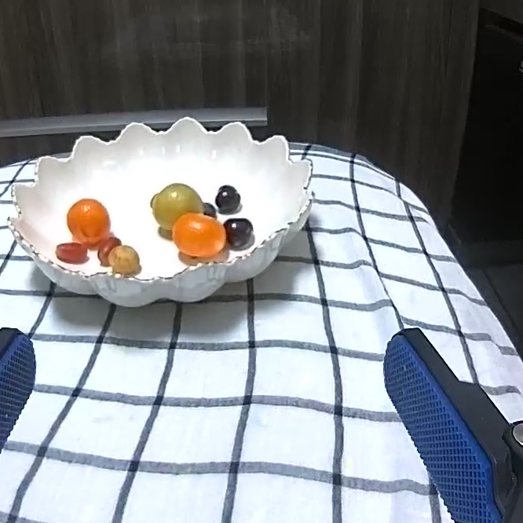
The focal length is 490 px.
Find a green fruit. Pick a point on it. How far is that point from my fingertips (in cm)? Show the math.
Where the fingertips would meet: at (212, 329), depth ≈ 12.9 cm
Green fruit: at (178, 200), depth ≈ 44.7 cm
Forward = object depth − fingertip depth = 44.7 − 12.9 = 31.8 cm
Right of the fingertips ≈ -2.9 cm
Down from the fingertips ≈ -3.2 cm
Straight-line distance = √(forward² + right² + down²) = √(31.8² + (-2.9)² + (-3.2)²) = 32.1 cm
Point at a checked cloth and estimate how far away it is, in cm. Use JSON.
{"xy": [209, 488], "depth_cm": 24.5}
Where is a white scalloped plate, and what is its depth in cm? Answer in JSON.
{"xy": [122, 172], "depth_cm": 54.3}
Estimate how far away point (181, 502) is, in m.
0.236
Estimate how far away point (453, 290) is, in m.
0.362
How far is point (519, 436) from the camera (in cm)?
6.6
